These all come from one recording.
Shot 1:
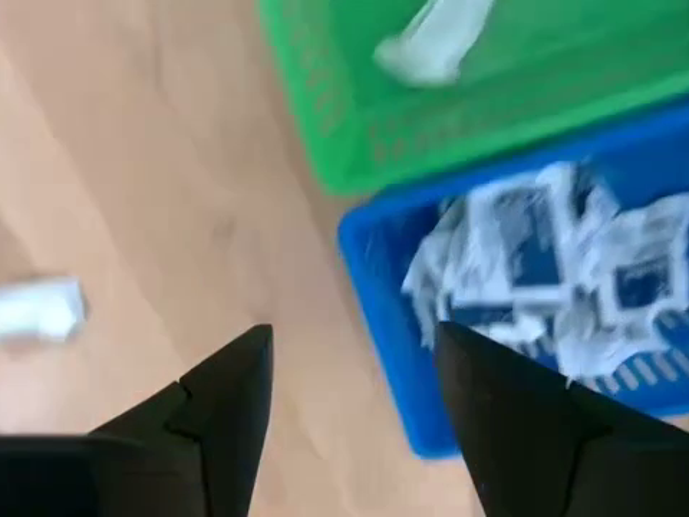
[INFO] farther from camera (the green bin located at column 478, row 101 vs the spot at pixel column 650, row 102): the green bin located at column 478, row 101
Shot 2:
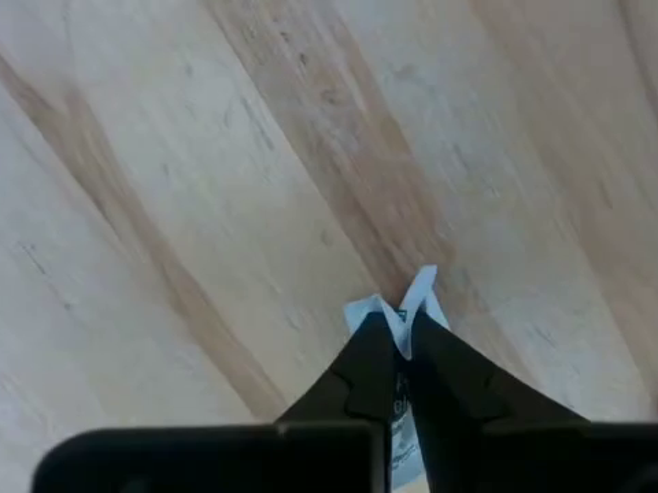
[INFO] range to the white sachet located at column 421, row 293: 9.6 centimeters
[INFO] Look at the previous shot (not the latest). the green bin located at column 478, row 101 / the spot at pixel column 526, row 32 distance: 3.2 centimeters
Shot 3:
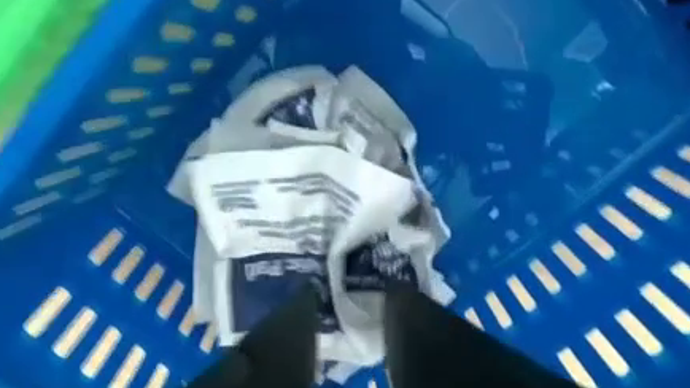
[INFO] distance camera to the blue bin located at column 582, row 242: 12.7 centimeters
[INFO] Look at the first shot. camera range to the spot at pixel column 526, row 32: 17.5 centimeters
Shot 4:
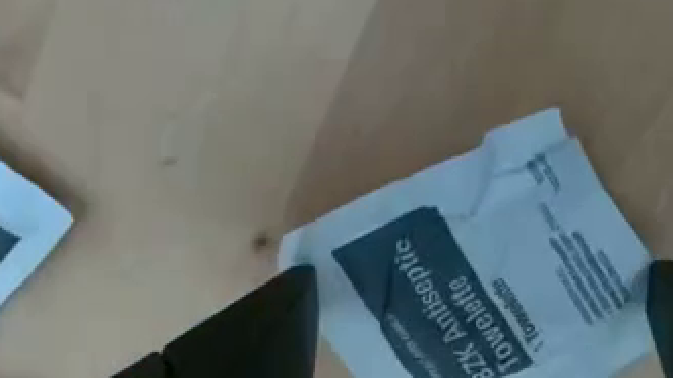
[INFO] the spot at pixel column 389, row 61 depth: 10.2 centimeters
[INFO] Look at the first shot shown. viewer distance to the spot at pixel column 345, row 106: 17.6 centimeters
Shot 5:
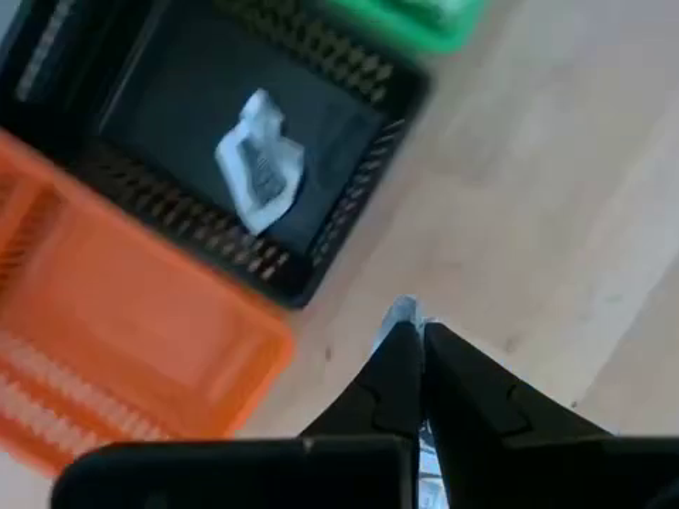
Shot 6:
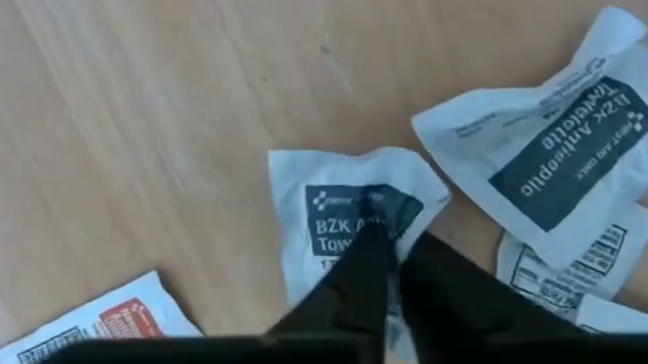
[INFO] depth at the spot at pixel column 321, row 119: 10.7 centimeters
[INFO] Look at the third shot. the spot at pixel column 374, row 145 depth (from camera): 11.7 centimeters
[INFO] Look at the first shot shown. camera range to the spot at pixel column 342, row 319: 22.8 centimeters
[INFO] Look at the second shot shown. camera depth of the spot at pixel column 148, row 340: 10.4 centimeters
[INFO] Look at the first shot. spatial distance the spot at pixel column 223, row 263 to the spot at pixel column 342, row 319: 6.3 centimeters
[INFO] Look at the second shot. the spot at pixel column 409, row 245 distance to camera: 9.4 centimeters
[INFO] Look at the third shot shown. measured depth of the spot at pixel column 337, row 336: 11.4 centimeters
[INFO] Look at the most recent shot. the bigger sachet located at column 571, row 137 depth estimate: 9.8 centimeters
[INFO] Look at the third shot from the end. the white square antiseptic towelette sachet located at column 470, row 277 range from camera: 11.1 centimeters
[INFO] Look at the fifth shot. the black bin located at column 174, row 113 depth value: 23.8 centimeters
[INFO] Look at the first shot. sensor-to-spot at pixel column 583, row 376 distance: 19.4 centimeters
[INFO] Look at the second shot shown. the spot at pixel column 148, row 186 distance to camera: 9.3 centimeters
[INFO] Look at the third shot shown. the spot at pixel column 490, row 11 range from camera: 11.9 centimeters
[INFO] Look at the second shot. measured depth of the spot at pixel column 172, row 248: 9.7 centimeters
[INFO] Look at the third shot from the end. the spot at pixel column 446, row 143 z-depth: 10.5 centimeters
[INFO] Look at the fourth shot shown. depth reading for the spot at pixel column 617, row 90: 9.7 centimeters
